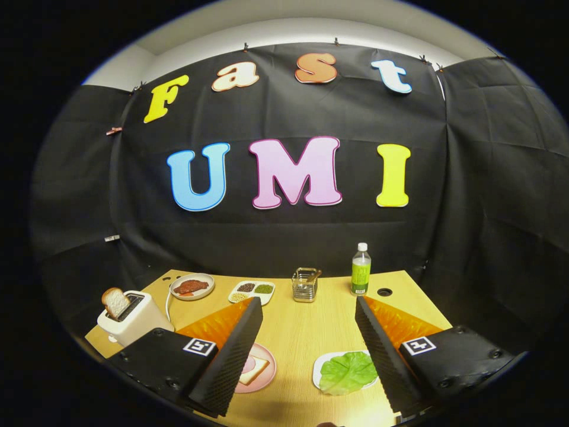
Based on this photo, what's the distance between the worktop @ (x=301, y=338) and the surface at (x=234, y=239)?
572mm
Looking at this photo, is the surface at (x=234, y=239) or the worktop @ (x=301, y=338) farther from where the picture was taken?
the surface at (x=234, y=239)
Depth estimate for the surface at (x=149, y=248), please.
943mm
i need the depth for the surface at (x=432, y=227)
802mm
Please verify whether the lens is less than 350mm from the surface at (x=238, y=128).
no
